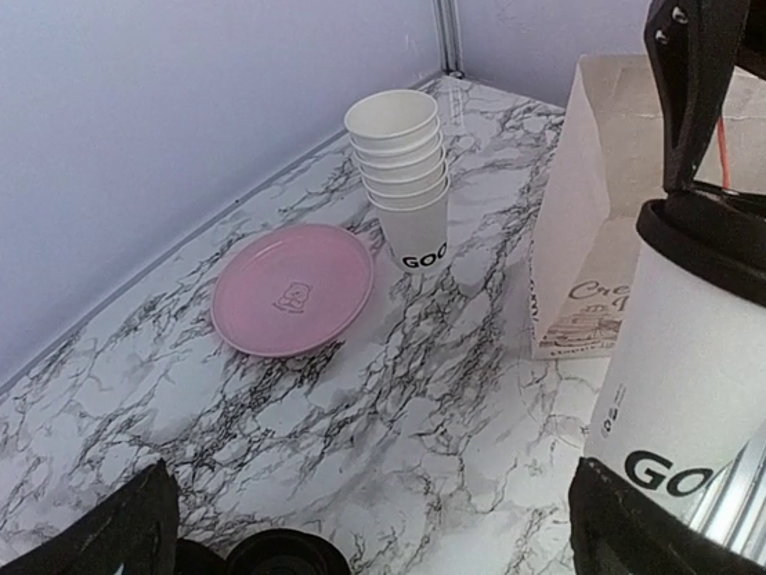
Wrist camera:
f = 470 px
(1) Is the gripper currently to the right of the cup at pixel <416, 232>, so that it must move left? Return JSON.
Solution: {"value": false}
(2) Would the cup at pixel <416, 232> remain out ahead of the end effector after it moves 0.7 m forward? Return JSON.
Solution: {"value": false}
